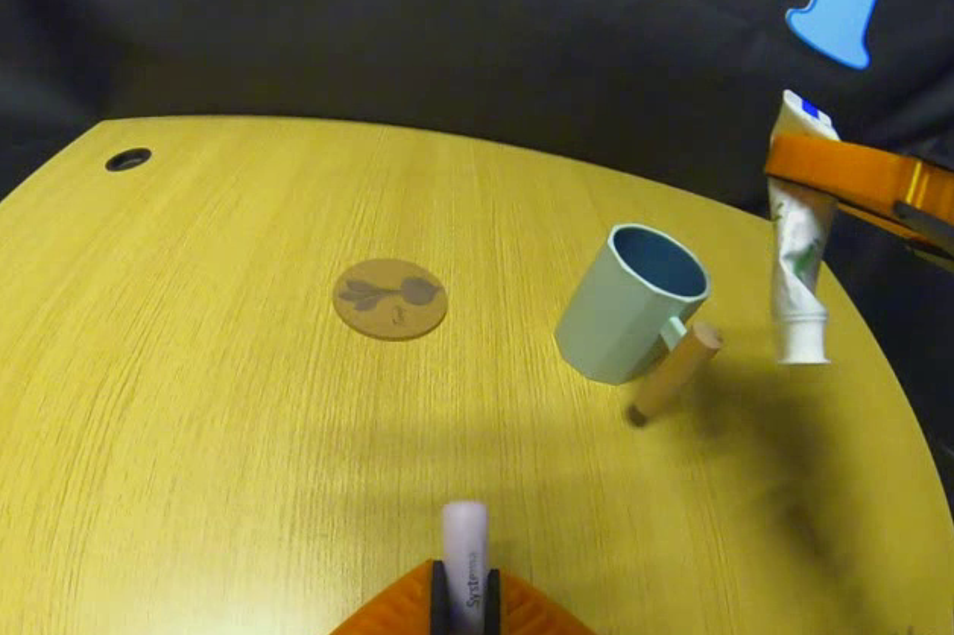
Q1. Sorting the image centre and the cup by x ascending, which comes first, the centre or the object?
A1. the centre

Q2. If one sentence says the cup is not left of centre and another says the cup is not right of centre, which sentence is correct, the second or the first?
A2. the first

